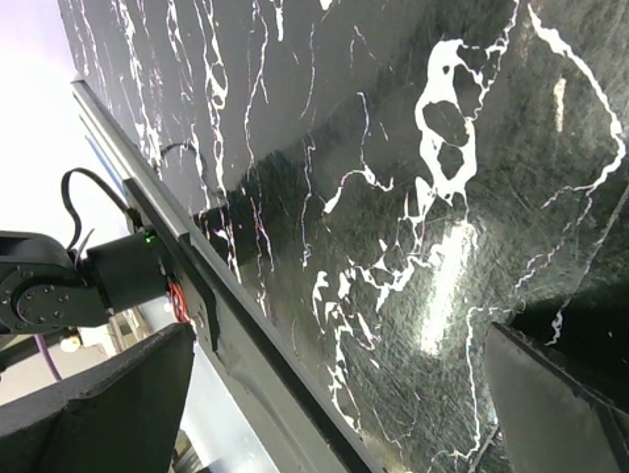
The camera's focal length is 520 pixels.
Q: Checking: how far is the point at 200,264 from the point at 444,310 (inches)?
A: 11.1 inches.
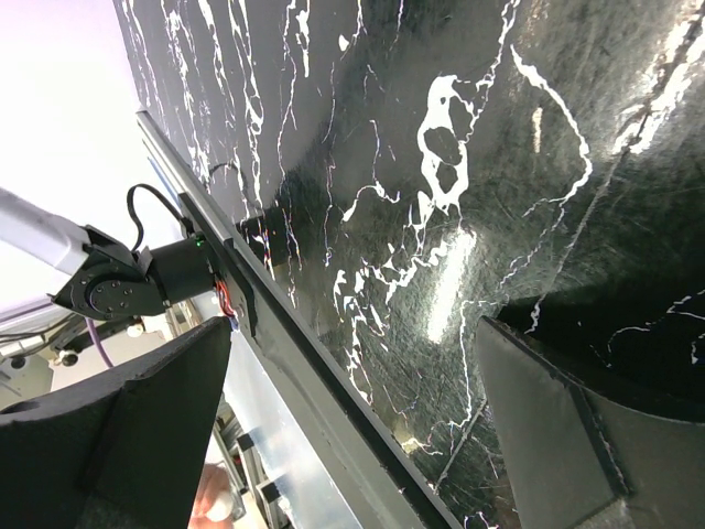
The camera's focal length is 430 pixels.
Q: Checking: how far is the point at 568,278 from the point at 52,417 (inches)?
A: 4.7 inches.
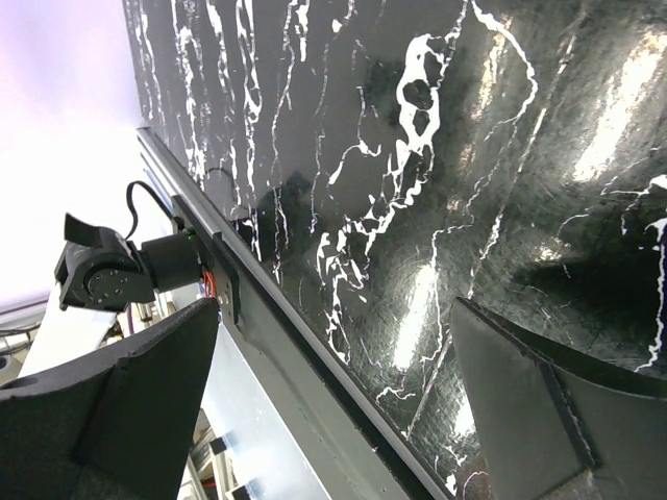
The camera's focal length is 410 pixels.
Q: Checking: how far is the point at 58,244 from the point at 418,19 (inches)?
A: 29.7 inches.
